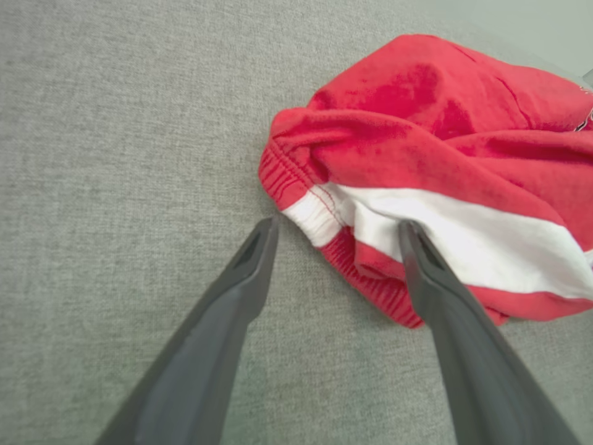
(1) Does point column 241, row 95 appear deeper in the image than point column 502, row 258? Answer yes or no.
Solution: yes
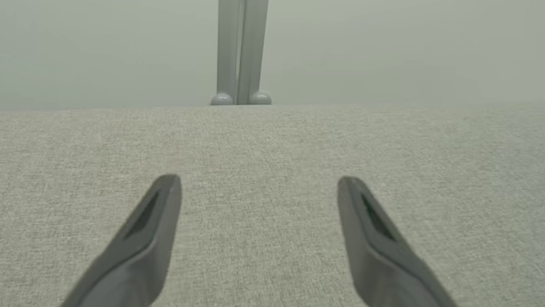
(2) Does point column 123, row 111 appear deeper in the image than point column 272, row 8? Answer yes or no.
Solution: no
